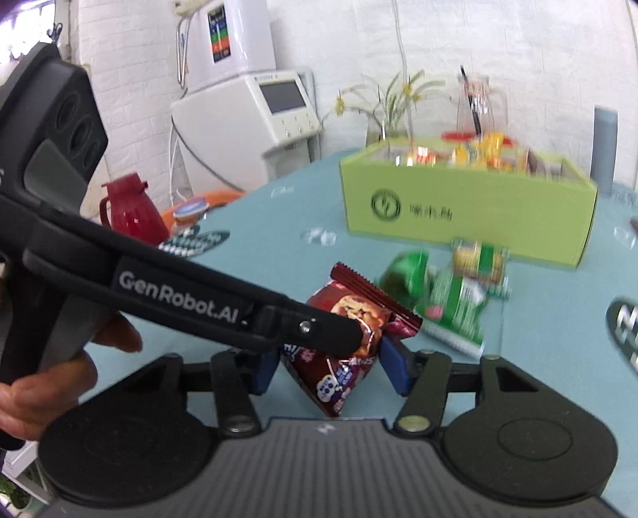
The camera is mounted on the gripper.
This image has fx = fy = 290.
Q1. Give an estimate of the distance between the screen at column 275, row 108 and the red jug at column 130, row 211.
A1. approx. 0.458 meters

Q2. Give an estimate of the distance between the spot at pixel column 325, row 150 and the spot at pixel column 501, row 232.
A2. approx. 0.760 meters

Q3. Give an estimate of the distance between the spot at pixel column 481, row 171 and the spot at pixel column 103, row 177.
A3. approx. 1.058 meters

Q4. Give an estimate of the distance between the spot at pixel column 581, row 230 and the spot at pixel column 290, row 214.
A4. approx. 0.390 meters

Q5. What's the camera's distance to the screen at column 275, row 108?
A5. approx. 0.712 meters

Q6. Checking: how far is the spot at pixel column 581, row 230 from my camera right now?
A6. approx. 0.215 meters

